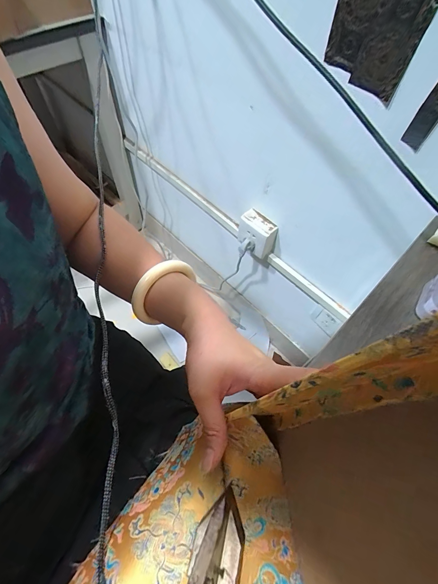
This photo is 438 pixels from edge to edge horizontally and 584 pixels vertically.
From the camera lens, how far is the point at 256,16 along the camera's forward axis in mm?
388

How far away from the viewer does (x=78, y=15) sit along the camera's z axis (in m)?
0.62

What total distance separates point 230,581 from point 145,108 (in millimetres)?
864

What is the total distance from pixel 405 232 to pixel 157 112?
0.61 metres

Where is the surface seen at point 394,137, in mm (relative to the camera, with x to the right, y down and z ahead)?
(253, -223, 419)

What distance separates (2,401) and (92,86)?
2.631 ft

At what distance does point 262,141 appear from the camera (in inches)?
20.83

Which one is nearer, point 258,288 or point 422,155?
point 422,155

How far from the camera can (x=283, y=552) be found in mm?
185

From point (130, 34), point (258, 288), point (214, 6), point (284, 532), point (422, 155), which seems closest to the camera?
point (284, 532)

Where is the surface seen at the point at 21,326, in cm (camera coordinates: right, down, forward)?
(-13.3, 2.3, 19.7)

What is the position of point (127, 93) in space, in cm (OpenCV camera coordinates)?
(-23.3, -50.4, 73.9)

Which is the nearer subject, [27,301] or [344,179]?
[27,301]

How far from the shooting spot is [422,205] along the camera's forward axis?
0.40 meters

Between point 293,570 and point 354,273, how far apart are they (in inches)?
21.33

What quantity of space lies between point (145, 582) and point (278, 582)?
93 millimetres

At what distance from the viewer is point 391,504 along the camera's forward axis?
0.420 feet

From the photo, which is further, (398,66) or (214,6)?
(214,6)

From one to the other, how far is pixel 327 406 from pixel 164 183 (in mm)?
862

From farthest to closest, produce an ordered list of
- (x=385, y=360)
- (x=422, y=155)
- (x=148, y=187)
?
(x=148, y=187) → (x=422, y=155) → (x=385, y=360)

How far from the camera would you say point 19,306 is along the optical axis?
0.19 m

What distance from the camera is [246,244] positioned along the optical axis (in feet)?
2.31

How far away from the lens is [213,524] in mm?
198
